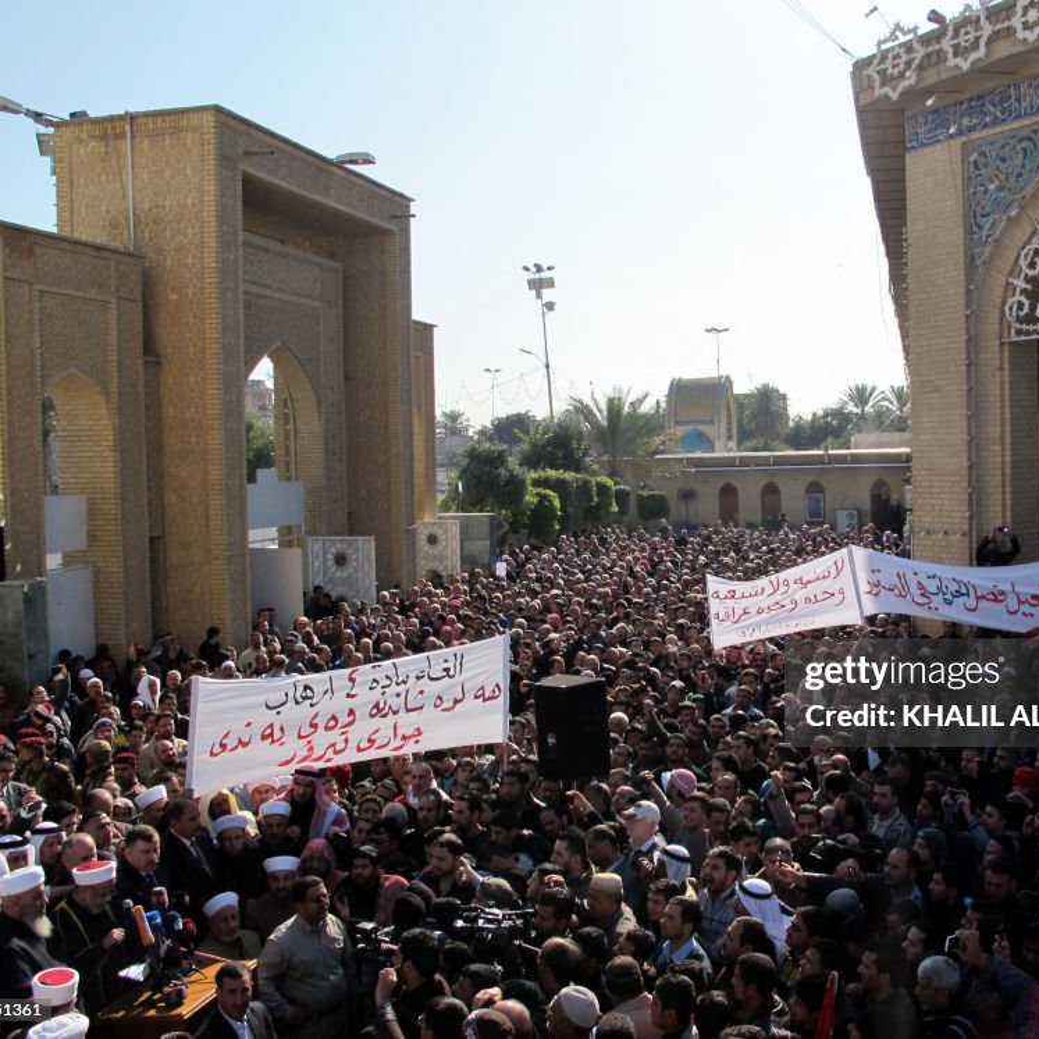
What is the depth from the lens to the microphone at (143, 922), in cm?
531.2
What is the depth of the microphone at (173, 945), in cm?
541.2
